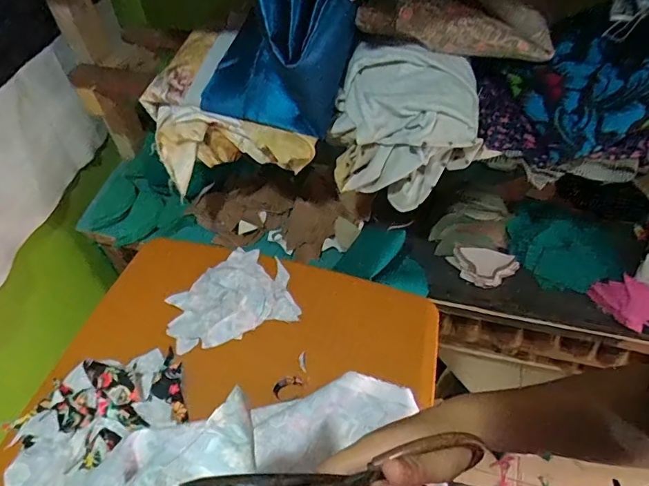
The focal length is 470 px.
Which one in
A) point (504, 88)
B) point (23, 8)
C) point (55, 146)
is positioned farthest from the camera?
point (55, 146)

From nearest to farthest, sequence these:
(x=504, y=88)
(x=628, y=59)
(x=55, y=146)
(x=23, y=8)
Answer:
(x=628, y=59) < (x=504, y=88) < (x=23, y=8) < (x=55, y=146)

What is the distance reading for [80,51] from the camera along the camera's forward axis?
2.607ft

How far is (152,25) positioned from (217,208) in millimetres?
376

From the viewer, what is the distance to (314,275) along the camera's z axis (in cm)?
70.5

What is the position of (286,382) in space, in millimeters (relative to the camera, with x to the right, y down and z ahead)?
(-48, 176, 593)

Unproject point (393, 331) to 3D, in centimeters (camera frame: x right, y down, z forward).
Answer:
(10.4, 13.3, 70.9)

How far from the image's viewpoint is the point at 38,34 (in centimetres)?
75.1

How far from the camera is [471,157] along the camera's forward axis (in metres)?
0.619

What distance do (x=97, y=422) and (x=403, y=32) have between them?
60.1 centimetres

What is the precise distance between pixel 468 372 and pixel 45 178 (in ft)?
3.658

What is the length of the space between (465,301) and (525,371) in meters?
0.648

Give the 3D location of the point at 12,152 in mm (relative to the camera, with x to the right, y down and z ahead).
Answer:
(-512, -148, 768)

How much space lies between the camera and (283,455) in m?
0.534

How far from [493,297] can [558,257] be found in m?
0.147

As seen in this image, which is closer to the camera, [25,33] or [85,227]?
[25,33]

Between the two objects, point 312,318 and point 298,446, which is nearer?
point 298,446

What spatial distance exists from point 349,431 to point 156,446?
223 mm

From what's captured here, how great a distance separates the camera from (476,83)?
2.082 feet

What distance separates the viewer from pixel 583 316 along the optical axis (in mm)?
753

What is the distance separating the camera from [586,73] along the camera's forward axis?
57.1cm

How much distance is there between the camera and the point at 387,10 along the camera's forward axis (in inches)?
22.89

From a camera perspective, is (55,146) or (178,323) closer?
(178,323)
